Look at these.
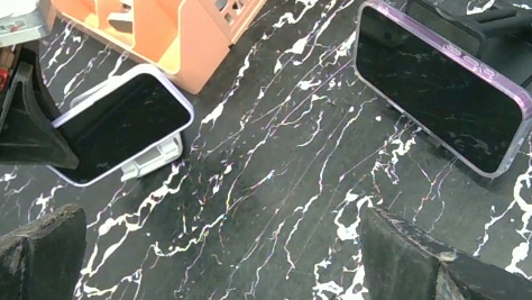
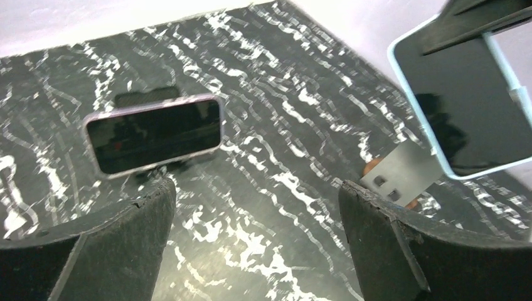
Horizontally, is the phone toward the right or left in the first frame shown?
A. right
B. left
A
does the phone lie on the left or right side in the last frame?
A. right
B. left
B
